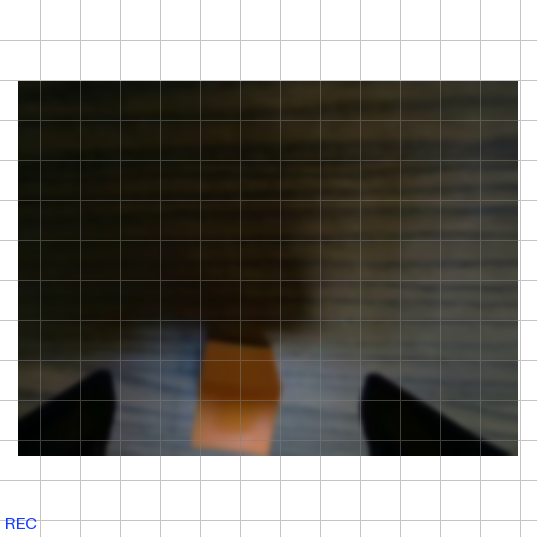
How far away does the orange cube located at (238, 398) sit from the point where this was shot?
10.3 centimeters
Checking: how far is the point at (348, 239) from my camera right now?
12.4 centimeters
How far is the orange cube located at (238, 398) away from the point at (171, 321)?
3.9 centimeters
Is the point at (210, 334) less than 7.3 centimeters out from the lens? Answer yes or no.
no
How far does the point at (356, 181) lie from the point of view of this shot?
11.8 centimeters
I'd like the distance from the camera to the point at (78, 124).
10.3 centimeters
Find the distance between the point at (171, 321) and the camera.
12.3 centimeters
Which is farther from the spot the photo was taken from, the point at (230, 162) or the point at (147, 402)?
the point at (147, 402)
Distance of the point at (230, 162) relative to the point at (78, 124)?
5.1 centimeters
